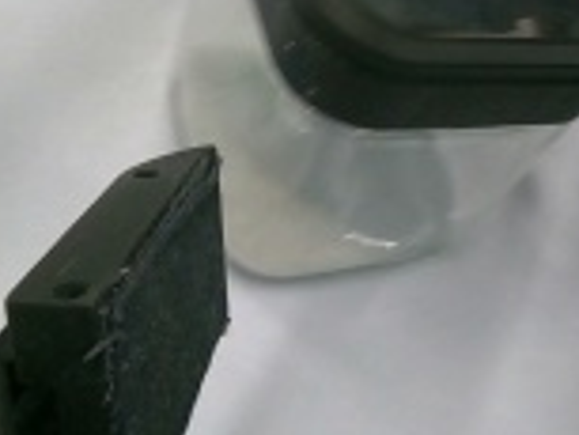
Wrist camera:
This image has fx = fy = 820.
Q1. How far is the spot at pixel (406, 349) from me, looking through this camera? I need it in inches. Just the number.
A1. 8.0

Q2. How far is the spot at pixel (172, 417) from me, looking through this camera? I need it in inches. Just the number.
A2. 3.4

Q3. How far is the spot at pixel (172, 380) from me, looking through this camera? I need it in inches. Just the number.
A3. 3.4

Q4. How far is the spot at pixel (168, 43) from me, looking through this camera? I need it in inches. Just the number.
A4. 8.9

